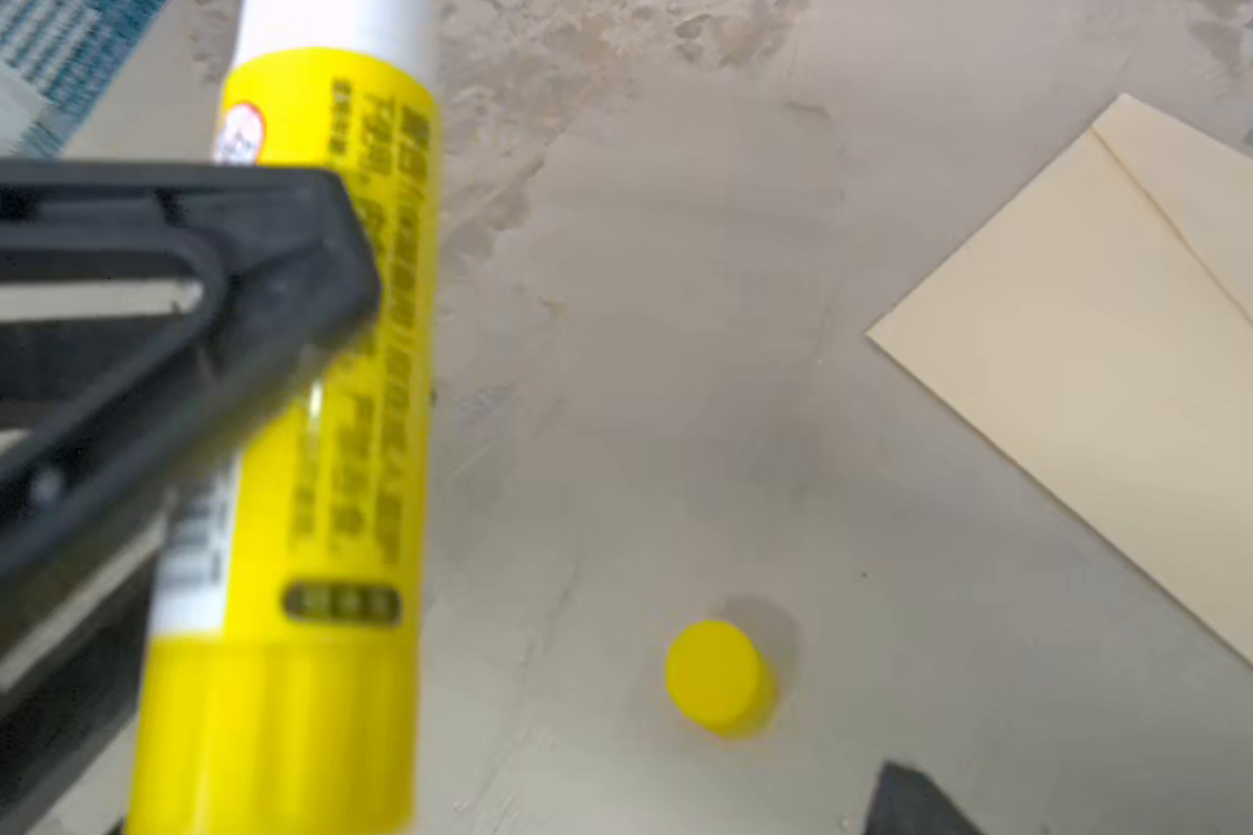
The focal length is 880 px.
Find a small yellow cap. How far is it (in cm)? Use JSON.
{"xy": [719, 678], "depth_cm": 22.6}
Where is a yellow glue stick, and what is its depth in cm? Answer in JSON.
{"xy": [285, 595], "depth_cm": 7.5}
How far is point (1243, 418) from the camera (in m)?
0.227
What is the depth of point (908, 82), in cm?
31.8
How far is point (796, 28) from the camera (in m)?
0.351
